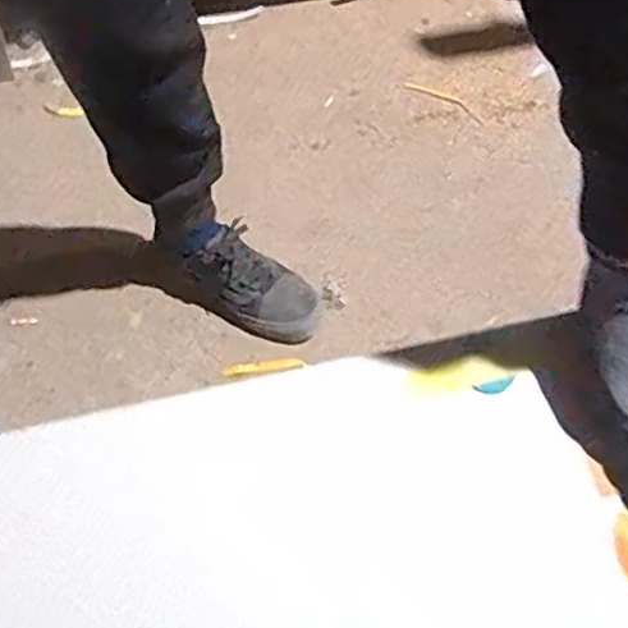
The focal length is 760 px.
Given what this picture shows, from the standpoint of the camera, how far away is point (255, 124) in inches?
49.88

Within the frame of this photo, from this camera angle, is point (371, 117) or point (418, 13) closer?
point (371, 117)

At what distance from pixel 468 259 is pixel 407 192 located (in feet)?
0.51

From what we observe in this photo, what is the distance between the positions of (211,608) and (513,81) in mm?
1027

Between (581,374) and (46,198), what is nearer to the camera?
(581,374)

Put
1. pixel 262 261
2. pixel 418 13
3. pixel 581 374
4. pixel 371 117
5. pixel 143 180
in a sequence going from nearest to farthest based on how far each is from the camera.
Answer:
pixel 581 374
pixel 143 180
pixel 262 261
pixel 371 117
pixel 418 13

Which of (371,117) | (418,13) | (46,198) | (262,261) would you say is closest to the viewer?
(262,261)

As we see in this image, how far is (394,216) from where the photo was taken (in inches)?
46.24

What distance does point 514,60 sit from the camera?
53.94 inches

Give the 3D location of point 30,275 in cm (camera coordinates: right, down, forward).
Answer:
(-40.0, -5.6, 106.0)

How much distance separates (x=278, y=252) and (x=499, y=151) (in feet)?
1.44

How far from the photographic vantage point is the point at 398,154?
4.129ft

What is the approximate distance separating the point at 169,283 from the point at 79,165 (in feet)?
0.96

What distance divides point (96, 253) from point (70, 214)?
96mm

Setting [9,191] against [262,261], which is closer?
[262,261]

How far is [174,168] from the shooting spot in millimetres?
874

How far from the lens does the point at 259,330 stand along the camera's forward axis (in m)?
1.03

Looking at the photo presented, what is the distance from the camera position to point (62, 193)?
116.4cm

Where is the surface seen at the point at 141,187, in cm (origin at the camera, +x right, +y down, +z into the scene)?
(-20.9, -15.4, 90.6)

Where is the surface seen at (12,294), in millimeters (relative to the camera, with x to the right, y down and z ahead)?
(-415, -28, 1035)

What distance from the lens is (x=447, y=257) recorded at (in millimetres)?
1135

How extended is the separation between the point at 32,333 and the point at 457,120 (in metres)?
0.78

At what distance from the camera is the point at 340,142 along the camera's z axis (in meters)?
1.26
